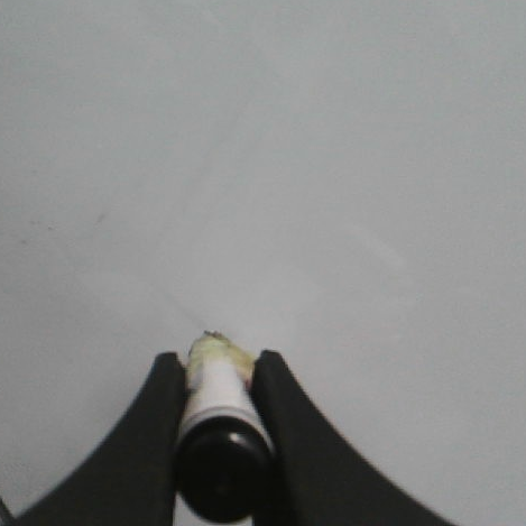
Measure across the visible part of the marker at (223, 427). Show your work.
Physical size ≈ 1.3 cm
Edges: (180, 424), (266, 431)
Size in pixels = √((266 - 180)² + (431 - 424)²) = 86 px
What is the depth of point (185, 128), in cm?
22.7
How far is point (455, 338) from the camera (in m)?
0.17
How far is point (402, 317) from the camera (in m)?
0.18
